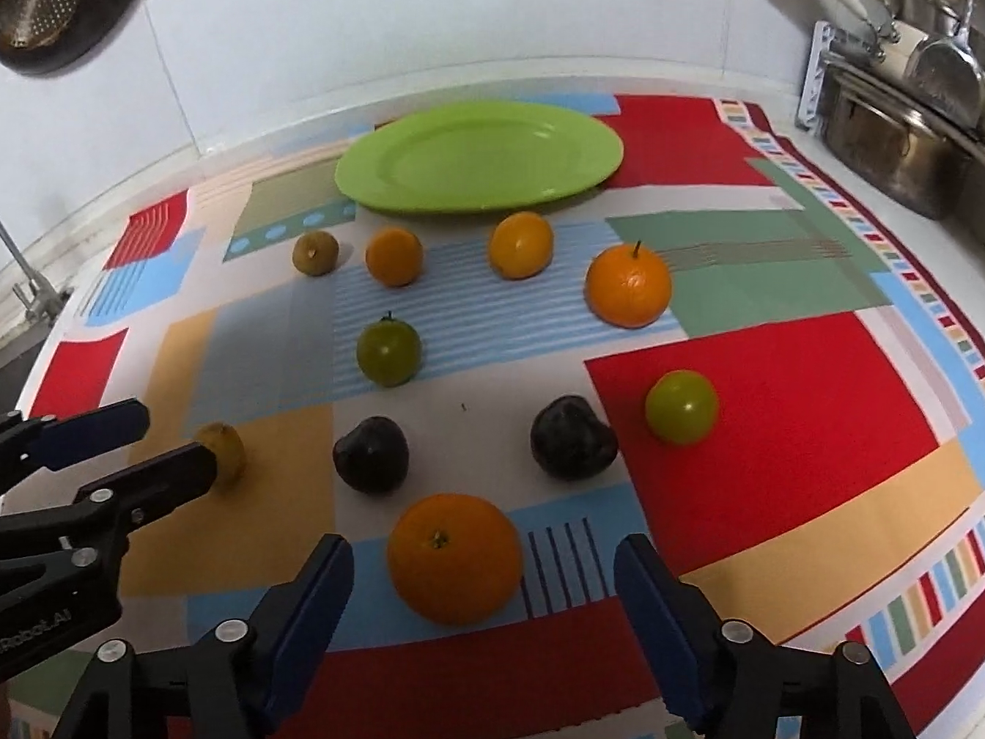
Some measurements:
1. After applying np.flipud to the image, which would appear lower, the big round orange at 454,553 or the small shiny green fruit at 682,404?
the small shiny green fruit
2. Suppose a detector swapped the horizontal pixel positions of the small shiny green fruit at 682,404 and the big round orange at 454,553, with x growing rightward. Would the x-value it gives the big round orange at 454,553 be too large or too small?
too large
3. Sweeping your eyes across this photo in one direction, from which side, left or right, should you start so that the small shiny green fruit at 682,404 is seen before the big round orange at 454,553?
right
